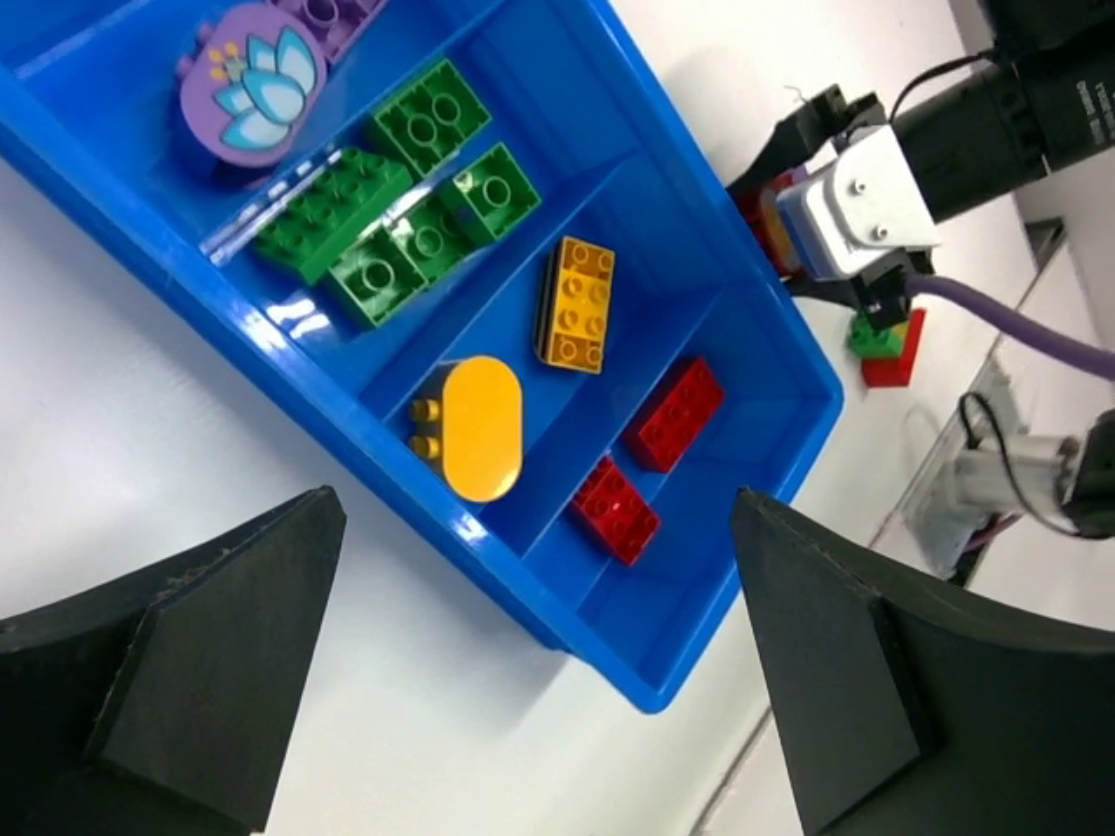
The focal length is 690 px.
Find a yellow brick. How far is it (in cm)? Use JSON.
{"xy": [577, 303], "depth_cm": 33.9}
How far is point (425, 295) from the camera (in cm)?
31.4
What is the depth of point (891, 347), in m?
0.485
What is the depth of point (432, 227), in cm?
30.7
